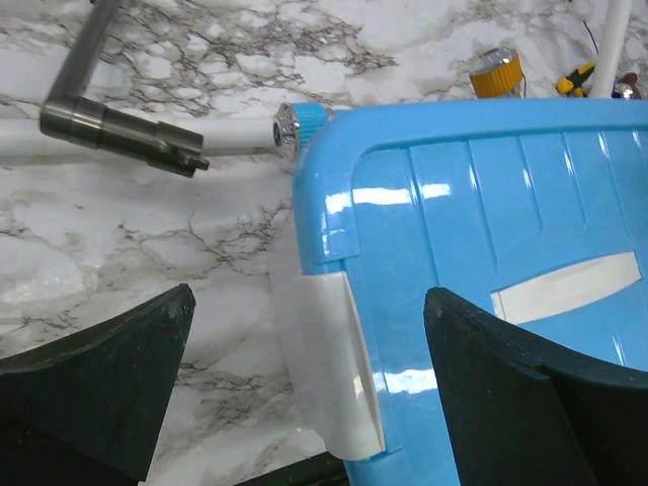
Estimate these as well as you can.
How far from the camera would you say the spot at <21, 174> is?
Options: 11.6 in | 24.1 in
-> 11.6 in
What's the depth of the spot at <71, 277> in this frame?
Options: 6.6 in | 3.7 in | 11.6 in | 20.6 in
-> 11.6 in
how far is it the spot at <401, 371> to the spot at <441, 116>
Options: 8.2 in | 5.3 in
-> 5.3 in
